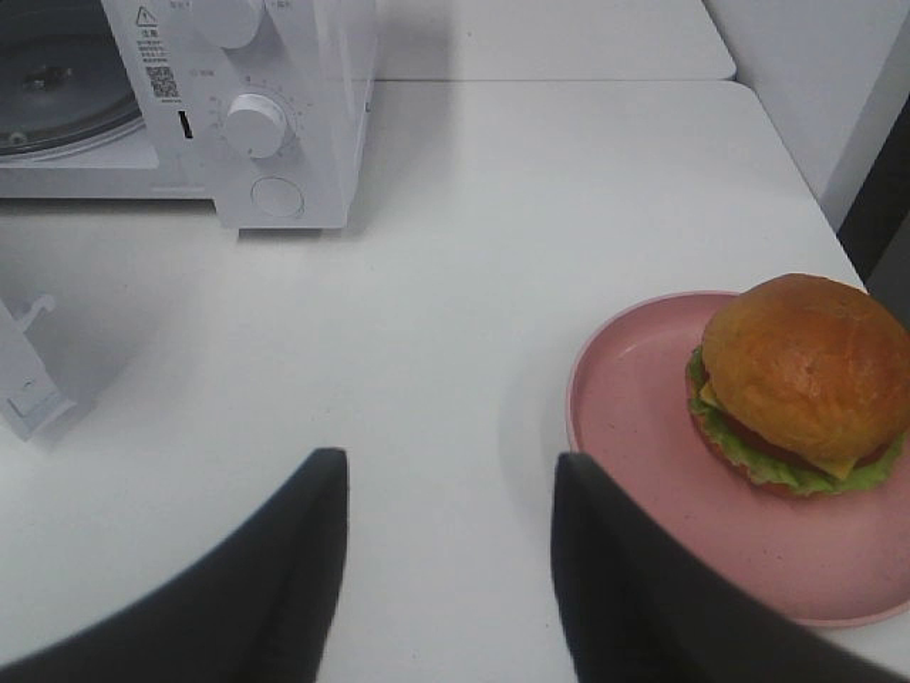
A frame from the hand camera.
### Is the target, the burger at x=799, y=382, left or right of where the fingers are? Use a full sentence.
Compared with the jaws, the burger at x=799, y=382 is off to the right.

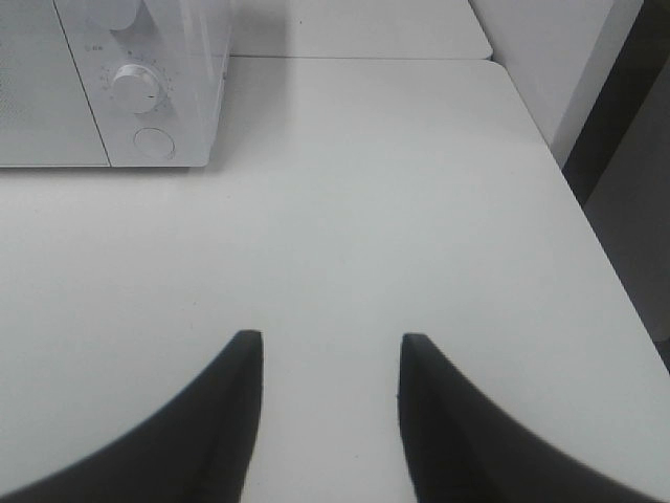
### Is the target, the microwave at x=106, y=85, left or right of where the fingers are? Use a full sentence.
Compared with the jaws, the microwave at x=106, y=85 is off to the left.

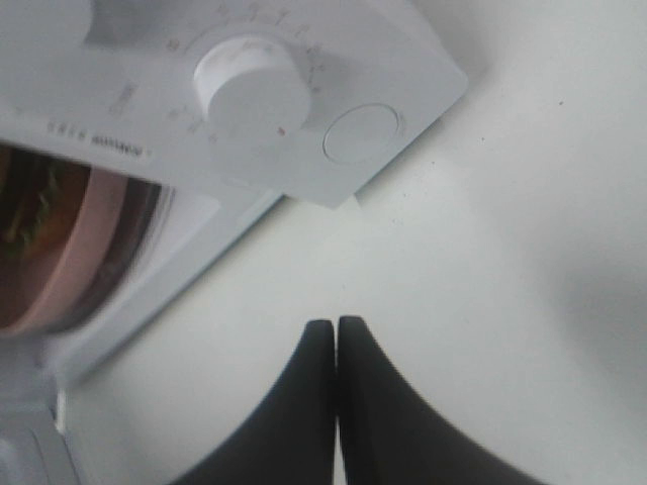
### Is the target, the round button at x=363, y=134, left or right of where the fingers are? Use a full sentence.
Compared with the jaws, the round button at x=363, y=134 is off to the right.

